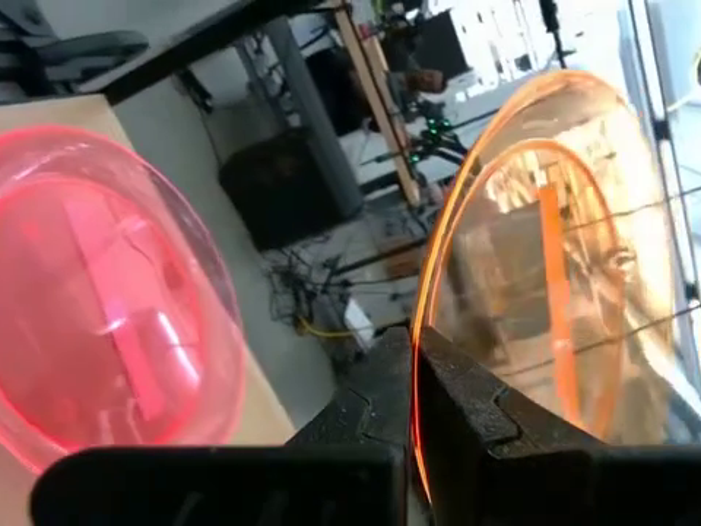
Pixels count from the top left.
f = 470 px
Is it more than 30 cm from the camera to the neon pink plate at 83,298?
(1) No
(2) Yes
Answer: 1
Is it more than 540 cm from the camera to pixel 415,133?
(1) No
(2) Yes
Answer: 1
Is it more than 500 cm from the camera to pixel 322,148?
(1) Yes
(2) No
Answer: 2
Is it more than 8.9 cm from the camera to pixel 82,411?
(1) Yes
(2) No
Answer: 1
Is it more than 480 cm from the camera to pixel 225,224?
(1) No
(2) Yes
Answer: 1
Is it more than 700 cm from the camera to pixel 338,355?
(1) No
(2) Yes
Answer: 1
